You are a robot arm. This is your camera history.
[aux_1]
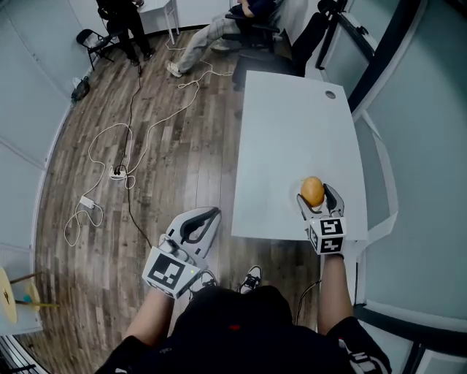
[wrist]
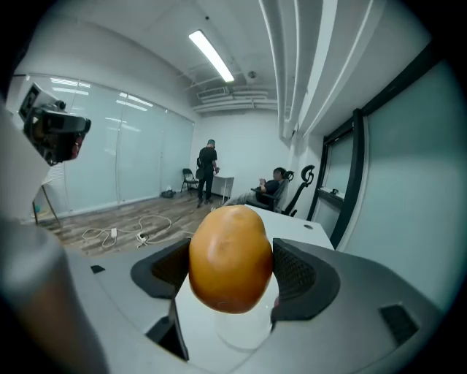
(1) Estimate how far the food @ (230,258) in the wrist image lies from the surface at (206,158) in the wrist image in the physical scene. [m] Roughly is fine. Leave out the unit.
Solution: 2.7
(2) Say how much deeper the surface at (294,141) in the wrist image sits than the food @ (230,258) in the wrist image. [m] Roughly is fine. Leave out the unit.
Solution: 2.1
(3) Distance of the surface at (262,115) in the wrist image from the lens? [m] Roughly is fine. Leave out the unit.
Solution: 2.8
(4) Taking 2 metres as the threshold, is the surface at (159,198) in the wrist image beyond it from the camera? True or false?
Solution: True.
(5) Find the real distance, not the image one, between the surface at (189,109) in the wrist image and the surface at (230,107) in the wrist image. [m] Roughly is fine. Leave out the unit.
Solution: 1.4
